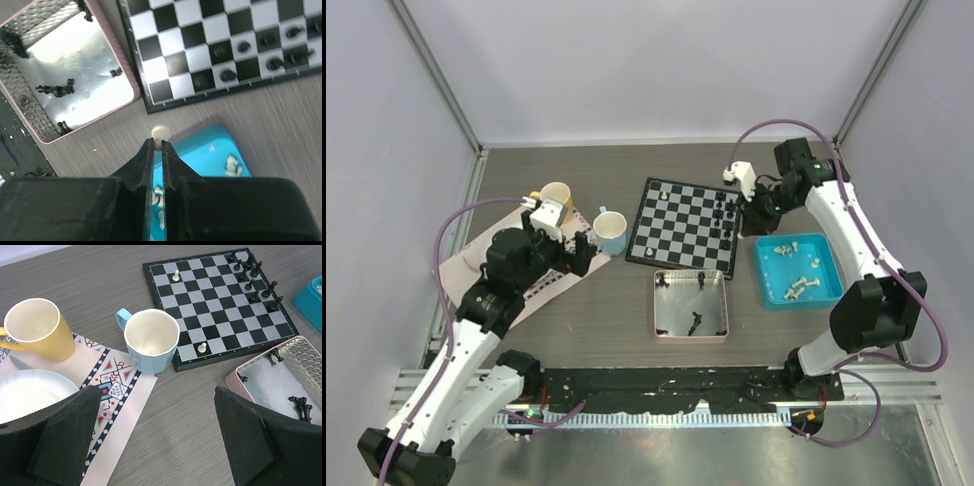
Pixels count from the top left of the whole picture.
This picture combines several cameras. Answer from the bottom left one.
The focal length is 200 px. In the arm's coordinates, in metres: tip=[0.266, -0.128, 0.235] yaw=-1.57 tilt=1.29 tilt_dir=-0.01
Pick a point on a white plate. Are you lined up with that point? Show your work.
White plate: at (30, 395)
Going straight down, the gripper lands at: (153, 426)
Offset right in the picture ≈ -0.213 m
Offset up in the picture ≈ 0.047 m
Picture right, in the arm's axes = (cos(yaw), sin(yaw)) = (cos(-1.57), sin(-1.57)) = (0.001, -1.000)
Picture up, in the arm's axes = (-sin(yaw), cos(yaw)) = (1.000, 0.001)
Move = offset right × picture right + offset up × picture up = -0.213 × (0.001, -1.000) + 0.047 × (1.000, 0.001) = (0.047, 0.213) m
New position = tip + move = (0.266, -0.128) + (0.047, 0.213) = (0.313, 0.085) m
Length of the move = √(0.047² + 0.213²) = 0.218 m
Lined up (within 0.02 m)? 0.218 ≥ 0.02, so no
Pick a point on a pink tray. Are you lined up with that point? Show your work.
Pink tray: at (242, 390)
Going straight down, the gripper lands at: (153, 426)
Offset right in the picture ≈ 0.153 m
Offset up in the picture ≈ 0.054 m
Picture right, in the arm's axes = (cos(yaw), sin(yaw)) = (cos(-1.57), sin(-1.57)) = (0.001, -1.000)
Picture up, in the arm's axes = (-sin(yaw), cos(yaw)) = (1.000, 0.001)
Move = offset right × picture right + offset up × picture up = 0.153 × (0.001, -1.000) + 0.054 × (1.000, 0.001) = (0.054, -0.153) m
New position = tip + move = (0.266, -0.128) + (0.054, -0.153) = (0.320, -0.281) m
Length of the move = √(0.054² + (-0.153)²) = 0.162 m
Lined up (within 0.02 m)? 0.162 ≥ 0.02, so no
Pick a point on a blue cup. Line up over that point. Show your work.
Blue cup: at (151, 340)
Going straight down, the gripper lands at: (153, 426)
Offset right in the picture ≈ -0.006 m
Offset up in the picture ≈ 0.152 m
Picture right, in the arm's axes = (cos(yaw), sin(yaw)) = (cos(-1.57), sin(-1.57)) = (0.001, -1.000)
Picture up, in the arm's axes = (-sin(yaw), cos(yaw)) = (1.000, 0.001)
Move = offset right × picture right + offset up × picture up = -0.006 × (0.001, -1.000) + 0.152 × (1.000, 0.001) = (0.152, 0.006) m
New position = tip + move = (0.266, -0.128) + (0.152, 0.006) = (0.418, -0.122) m
Length of the move = √(0.152² + 0.006²) = 0.152 m
Already lined up (within 0.02 m)? 0.152 ≥ 0.02, so no
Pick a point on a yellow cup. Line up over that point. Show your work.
Yellow cup: at (37, 328)
Going straight down, the gripper lands at: (153, 426)
Offset right in the picture ≈ -0.210 m
Offset up in the picture ≈ 0.162 m
Picture right, in the arm's axes = (cos(yaw), sin(yaw)) = (cos(-1.57), sin(-1.57)) = (0.001, -1.000)
Picture up, in the arm's axes = (-sin(yaw), cos(yaw)) = (1.000, 0.001)
Move = offset right × picture right + offset up × picture up = -0.210 × (0.001, -1.000) + 0.162 × (1.000, 0.001) = (0.162, 0.210) m
New position = tip + move = (0.266, -0.128) + (0.162, 0.210) = (0.428, 0.082) m
Length of the move = √(0.162² + 0.210²) = 0.265 m
Already lined up (within 0.02 m)? 0.265 ≥ 0.02, so no
